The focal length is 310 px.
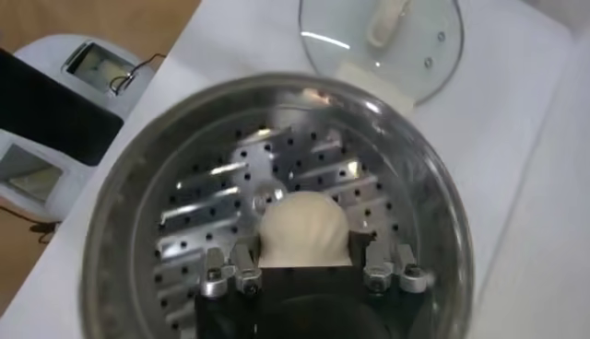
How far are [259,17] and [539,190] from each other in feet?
1.79

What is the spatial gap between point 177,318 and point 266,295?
0.18m

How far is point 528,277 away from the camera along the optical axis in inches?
19.43

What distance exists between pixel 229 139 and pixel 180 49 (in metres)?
0.25

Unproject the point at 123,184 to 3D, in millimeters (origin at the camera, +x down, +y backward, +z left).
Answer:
(9, -234, 134)

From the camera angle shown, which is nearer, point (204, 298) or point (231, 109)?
point (204, 298)

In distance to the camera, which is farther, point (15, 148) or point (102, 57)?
point (102, 57)

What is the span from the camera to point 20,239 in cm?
96.9

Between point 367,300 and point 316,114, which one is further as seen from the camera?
point 316,114

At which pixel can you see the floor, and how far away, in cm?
(138, 29), 117.8 cm

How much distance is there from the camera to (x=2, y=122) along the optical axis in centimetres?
71.3

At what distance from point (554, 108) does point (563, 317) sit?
0.35 m

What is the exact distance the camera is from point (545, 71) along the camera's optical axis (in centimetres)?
54.6

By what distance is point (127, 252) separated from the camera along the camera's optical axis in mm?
258

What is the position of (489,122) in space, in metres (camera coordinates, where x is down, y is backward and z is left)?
(-0.087, -0.517, -0.327)

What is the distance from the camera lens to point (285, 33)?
48.6cm

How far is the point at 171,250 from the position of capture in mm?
284

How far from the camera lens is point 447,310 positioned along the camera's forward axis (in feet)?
0.80
